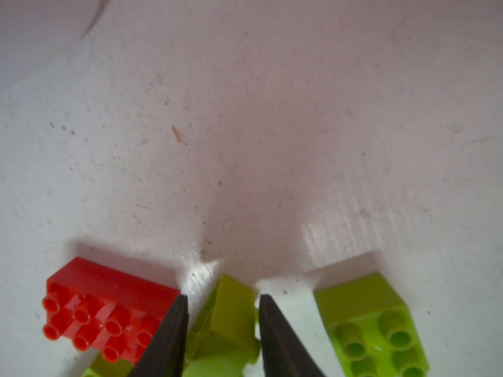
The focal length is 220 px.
Shifting the gripper to the camera's left: is that moving closer to the red brick at 104,308? -> yes
To have a horizontal scan of the image reach the red brick at 104,308 only after the small lime green brick at 369,318, should it begin at the right or left edge? -> right
In a left-right flipped copy of this image, is the gripper to the right or left of the small lime green brick at 369,318? -> right
